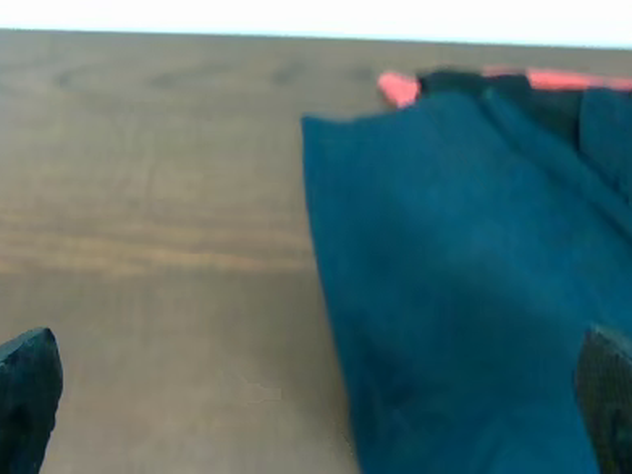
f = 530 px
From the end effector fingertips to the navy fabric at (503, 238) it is 37 cm.
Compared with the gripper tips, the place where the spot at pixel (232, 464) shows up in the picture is lower.
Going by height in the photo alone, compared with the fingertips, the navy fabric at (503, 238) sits higher.
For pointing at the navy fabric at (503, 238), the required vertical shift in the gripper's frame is down.
